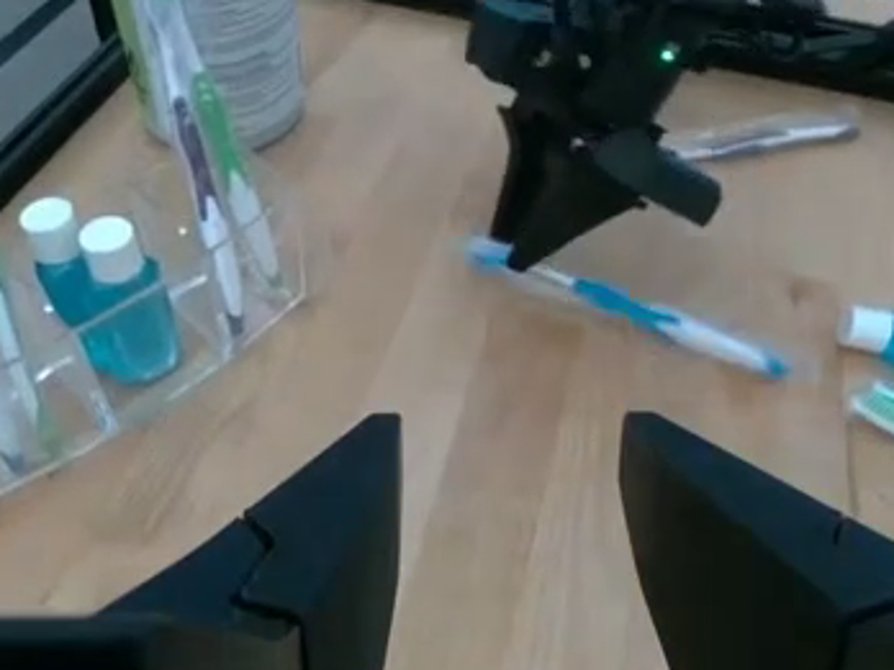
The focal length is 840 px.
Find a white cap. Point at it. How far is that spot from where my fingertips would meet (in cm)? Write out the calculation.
Where the fingertips would meet: at (508, 442), depth ≈ 11.0 cm
White cap: at (111, 250), depth ≈ 34.5 cm
Forward = object depth − fingertip depth = 34.5 − 11.0 = 23.5 cm
Right of the fingertips ≈ -14.3 cm
Down from the fingertips ≈ -3.8 cm
Straight-line distance = √(forward² + right² + down²) = √(23.5² + (-14.3)² + (-3.8)²) = 27.8 cm
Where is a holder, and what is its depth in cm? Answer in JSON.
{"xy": [91, 404], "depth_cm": 37.3}
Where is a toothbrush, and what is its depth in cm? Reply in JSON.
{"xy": [882, 404], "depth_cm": 40.6}
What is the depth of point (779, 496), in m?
0.079
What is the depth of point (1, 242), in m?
0.475
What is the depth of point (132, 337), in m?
0.377
